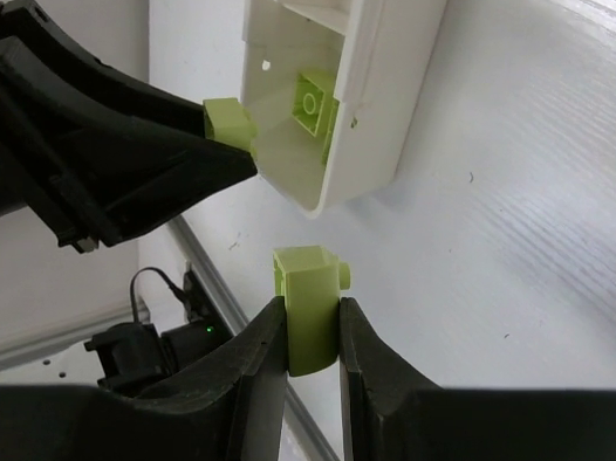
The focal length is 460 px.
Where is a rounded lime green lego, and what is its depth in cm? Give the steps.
Position in the image: (313, 275)
Opposite edges: (310, 247), (318, 370)
Span in the image = sqrt((318 - 310)**2 + (370 - 247)**2) = 123 px
True span ~ 3.9 cm
Depth = focal length * true span / span in the image = 460 * 3.9 / 123 = 14.6 cm
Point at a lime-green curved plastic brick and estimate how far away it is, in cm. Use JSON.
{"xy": [230, 125], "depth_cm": 23.8}
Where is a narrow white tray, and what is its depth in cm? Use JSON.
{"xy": [362, 26], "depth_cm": 19.6}
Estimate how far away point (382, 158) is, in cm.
26.2
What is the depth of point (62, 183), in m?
0.203
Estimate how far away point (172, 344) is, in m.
0.540
